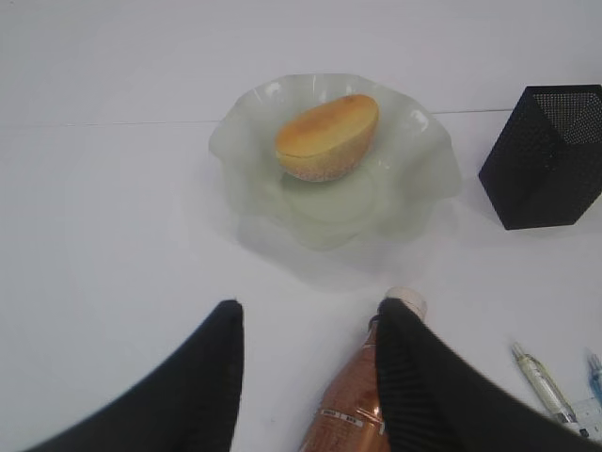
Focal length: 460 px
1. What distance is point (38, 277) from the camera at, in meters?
Approx. 0.368 meters.
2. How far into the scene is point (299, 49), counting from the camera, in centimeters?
Approx. 59.5 centimeters.
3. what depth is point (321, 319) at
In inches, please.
Approx. 14.2 inches.
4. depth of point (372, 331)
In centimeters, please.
Approx. 31.8 centimeters.
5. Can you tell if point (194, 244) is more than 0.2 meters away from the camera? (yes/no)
Yes.
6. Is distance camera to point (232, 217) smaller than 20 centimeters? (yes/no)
No.
